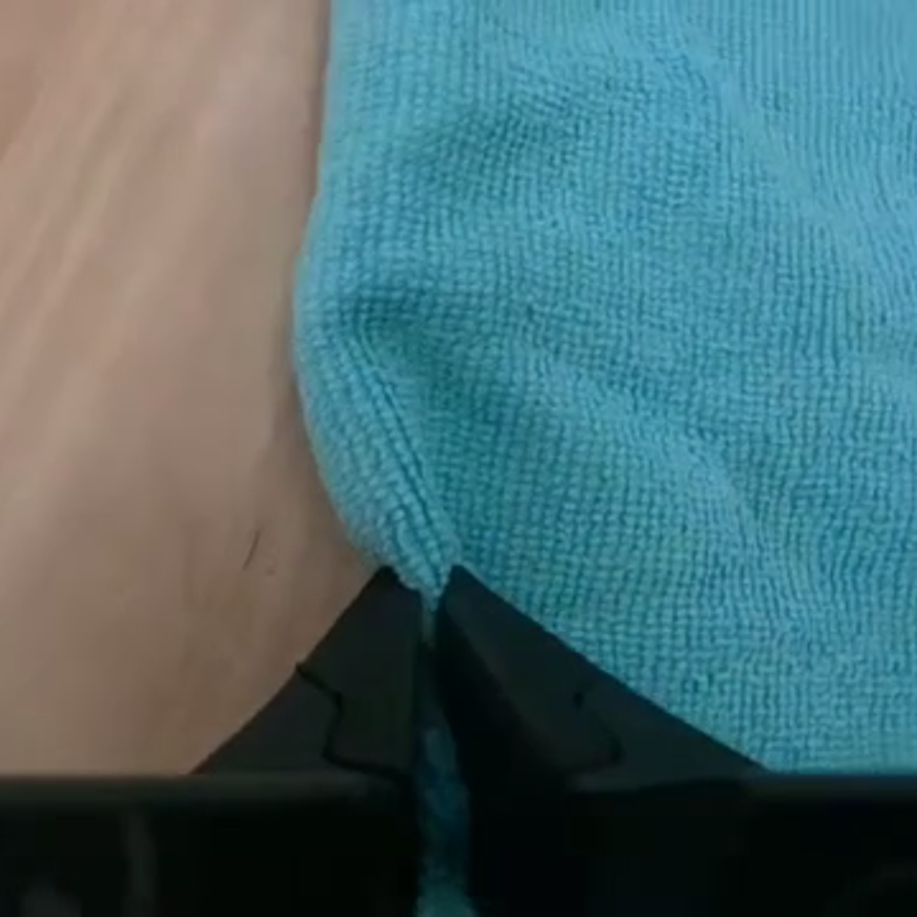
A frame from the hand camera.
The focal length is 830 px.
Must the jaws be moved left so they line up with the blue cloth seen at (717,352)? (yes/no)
no
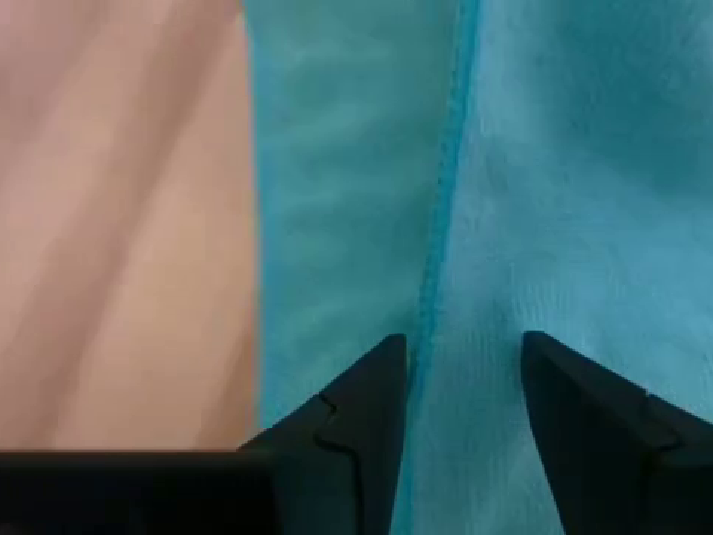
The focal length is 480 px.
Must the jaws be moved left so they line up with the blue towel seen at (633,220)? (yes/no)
no
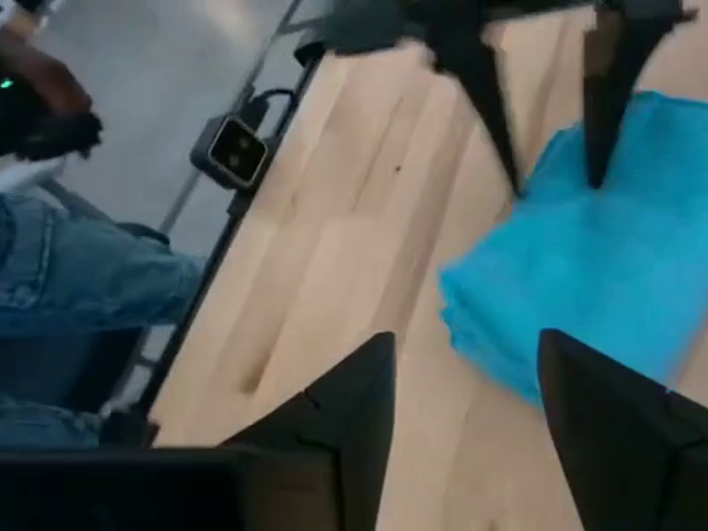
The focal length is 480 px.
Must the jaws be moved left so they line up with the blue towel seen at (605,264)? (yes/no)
no
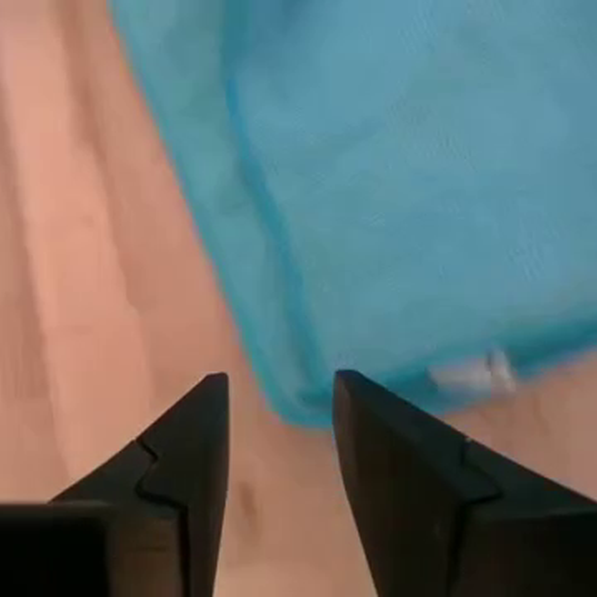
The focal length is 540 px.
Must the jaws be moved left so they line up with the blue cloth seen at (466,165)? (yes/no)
no
